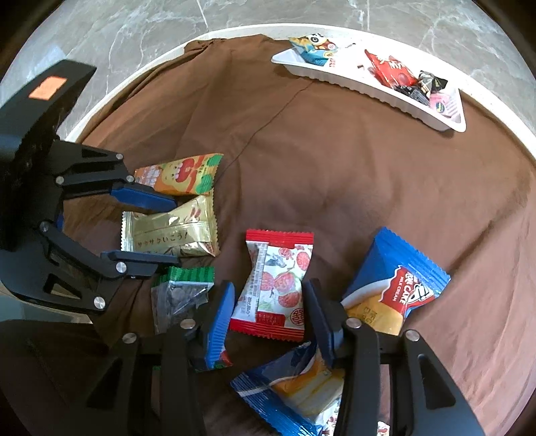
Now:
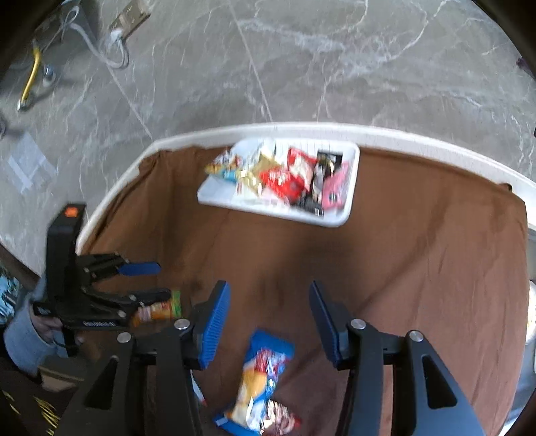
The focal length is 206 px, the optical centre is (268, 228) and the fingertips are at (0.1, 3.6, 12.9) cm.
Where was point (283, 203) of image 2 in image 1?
[387, 87]
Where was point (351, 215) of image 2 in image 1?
[465, 129]
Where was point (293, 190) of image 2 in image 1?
[401, 79]
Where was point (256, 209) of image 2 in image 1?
[355, 81]
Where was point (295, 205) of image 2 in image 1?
[402, 93]
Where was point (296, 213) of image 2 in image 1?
[405, 97]
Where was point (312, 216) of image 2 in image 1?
[425, 106]
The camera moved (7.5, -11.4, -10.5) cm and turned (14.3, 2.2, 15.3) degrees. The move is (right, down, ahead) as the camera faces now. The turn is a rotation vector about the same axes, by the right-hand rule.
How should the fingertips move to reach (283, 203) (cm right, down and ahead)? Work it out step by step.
Same point in image 1: (387, 87)
Lens distortion: too large to triangulate
Depth by eye ≈ 32.7 cm
Right of the camera = (x − centre x) × depth / focal length = (283 − 268) × 32.7 / 206 = 2.4 cm
Down from the camera = (y − centre y) × depth / focal length = (203 − 228) × 32.7 / 206 = -4.0 cm
Offset = (right, down, depth) − fingertips = (2.4, -4.0, 32.7) − (0.1, 3.6, 12.9) = (2.3, -7.6, 19.8) cm
Between the fingers? no
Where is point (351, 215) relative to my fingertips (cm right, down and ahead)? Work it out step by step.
Same point in image 1: (465, 129)
Lens distortion: too large to triangulate
Depth by eye ≈ 30.2 cm
Right of the camera ≈ 12.9 cm
Down from the camera ≈ -1.9 cm
Offset = (right, down, depth) − fingertips = (12.9, -1.9, 30.2) − (0.1, 3.6, 12.9) = (12.8, -5.5, 17.3) cm
Between the fingers? no
